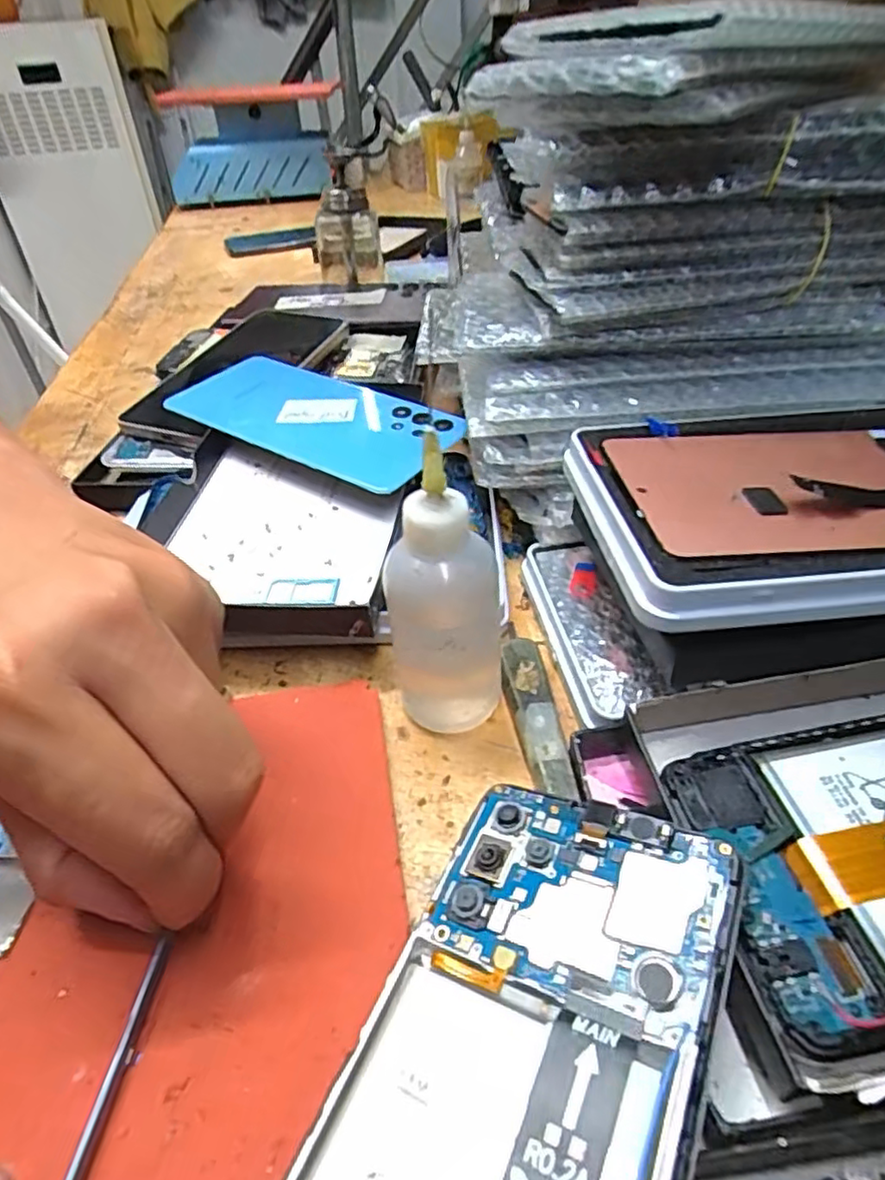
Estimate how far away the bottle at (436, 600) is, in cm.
20.4
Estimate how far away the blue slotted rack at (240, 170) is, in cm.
99.8
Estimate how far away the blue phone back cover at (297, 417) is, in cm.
33.2
